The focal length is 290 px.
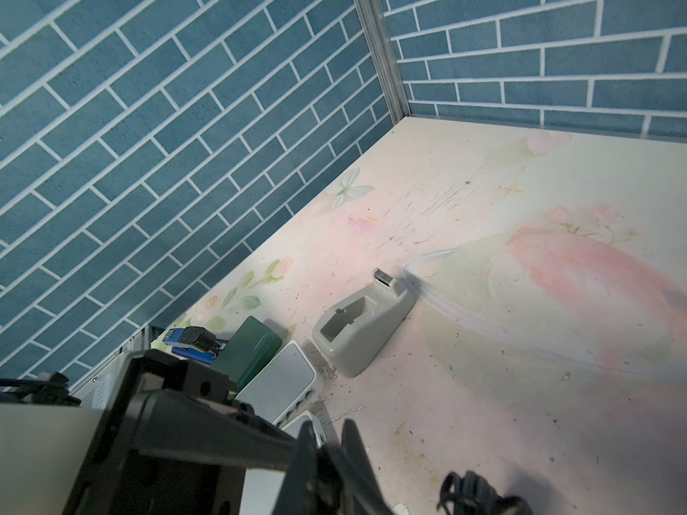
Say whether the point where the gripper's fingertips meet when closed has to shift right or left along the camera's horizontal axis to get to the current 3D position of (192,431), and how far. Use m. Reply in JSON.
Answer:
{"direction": "left", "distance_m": 0.047}

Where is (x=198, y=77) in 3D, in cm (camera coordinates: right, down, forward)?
(-25.2, -28.9, 49.5)

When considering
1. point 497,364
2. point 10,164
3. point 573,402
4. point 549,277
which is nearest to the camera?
point 573,402

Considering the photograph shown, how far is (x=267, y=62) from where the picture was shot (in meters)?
0.545

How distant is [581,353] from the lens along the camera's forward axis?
25.6cm

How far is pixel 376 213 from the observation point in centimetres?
50.1

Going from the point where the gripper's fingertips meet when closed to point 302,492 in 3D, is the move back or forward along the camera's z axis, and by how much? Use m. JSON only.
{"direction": "back", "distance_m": 0.028}

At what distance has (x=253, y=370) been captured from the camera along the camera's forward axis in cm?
37.1

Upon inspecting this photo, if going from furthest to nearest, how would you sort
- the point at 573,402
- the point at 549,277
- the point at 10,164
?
the point at 10,164 > the point at 549,277 > the point at 573,402

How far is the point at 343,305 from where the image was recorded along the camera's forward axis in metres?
0.339

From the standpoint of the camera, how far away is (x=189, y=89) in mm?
494

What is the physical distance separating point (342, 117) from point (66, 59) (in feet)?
1.564

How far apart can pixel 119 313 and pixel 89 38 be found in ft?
1.455

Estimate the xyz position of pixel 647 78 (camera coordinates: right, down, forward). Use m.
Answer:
(0.345, -0.192, 0.362)

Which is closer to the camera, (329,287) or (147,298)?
(329,287)

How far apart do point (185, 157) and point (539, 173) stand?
0.569 meters

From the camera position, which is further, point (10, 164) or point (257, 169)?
point (257, 169)

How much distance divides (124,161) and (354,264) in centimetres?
42.8

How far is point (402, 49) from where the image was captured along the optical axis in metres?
0.618

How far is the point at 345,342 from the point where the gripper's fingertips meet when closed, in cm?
21.3

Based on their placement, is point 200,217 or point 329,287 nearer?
point 329,287

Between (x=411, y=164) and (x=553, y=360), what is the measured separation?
381 mm

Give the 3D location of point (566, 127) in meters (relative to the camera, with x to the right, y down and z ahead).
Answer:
(0.333, -0.183, 0.466)

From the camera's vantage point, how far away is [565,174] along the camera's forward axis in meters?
0.383

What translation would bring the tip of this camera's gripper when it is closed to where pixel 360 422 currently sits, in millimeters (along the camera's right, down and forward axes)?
(23, 104, 201)

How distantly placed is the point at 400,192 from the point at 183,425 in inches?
18.29

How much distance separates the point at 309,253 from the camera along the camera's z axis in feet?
1.681
